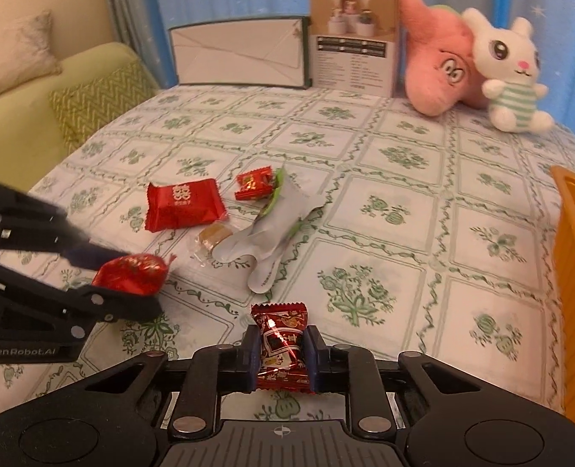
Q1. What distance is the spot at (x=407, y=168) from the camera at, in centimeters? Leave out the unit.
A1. 28.6

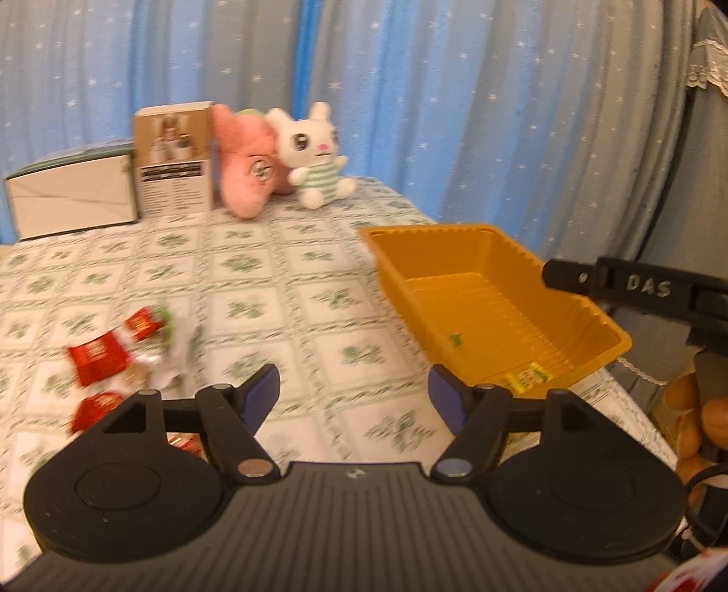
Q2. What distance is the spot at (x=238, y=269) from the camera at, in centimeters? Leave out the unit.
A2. 39.4

